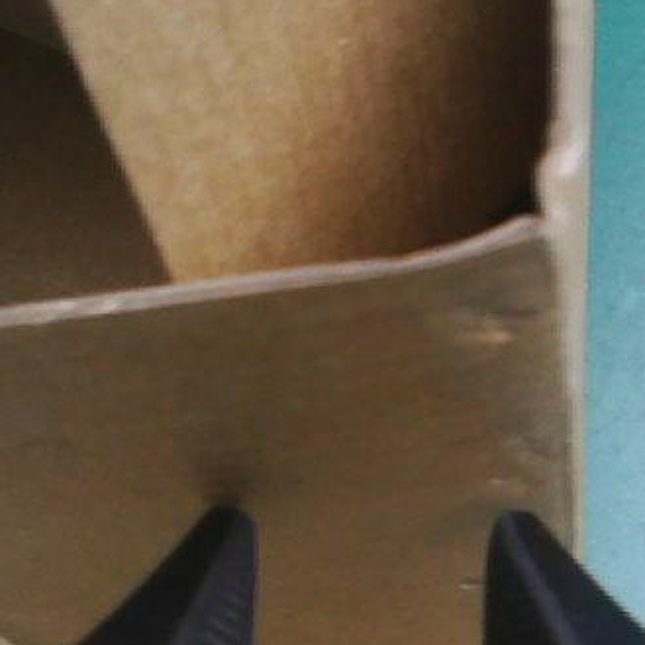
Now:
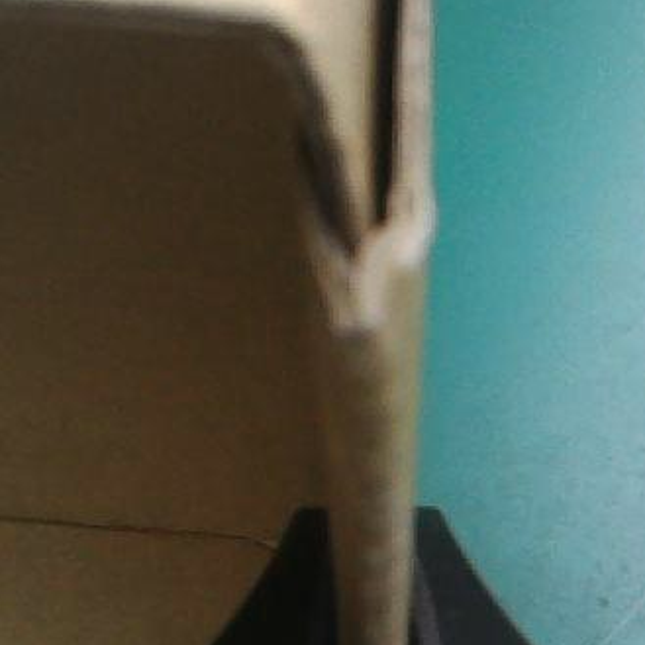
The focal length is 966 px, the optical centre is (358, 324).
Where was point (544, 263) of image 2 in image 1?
out of view
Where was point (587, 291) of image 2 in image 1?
out of view
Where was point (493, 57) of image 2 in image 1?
out of view
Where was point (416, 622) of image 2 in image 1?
on the gripper
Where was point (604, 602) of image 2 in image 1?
out of view
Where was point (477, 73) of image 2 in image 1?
out of view
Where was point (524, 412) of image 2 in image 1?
out of view
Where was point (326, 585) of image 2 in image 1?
on the gripper
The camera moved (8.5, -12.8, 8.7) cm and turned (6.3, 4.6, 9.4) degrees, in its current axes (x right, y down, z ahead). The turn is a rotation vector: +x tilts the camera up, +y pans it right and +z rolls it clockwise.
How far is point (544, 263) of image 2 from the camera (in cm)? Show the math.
In image 1: out of view, so can't triangulate
Estimated depth ≈ 26.9 cm
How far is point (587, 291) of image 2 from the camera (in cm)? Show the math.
In image 1: out of view, so can't triangulate
Estimated depth ≈ 26.1 cm
